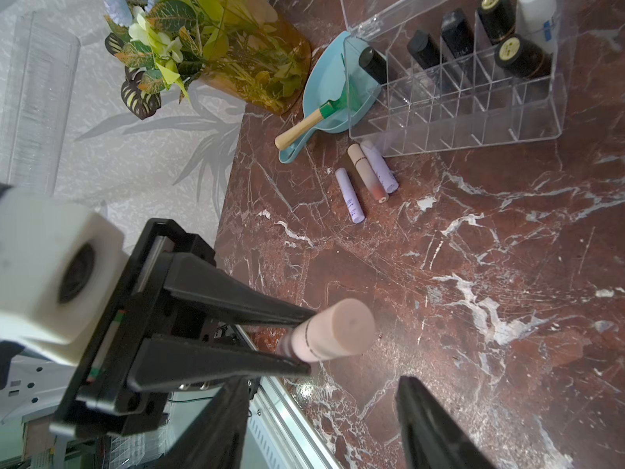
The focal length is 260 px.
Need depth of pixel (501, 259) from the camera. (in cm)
23.8
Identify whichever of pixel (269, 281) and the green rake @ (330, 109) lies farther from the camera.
pixel (269, 281)
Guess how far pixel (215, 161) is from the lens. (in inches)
29.2
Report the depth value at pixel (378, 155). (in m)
0.338
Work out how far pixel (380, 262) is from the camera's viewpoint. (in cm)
33.4
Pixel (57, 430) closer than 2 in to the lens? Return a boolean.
False
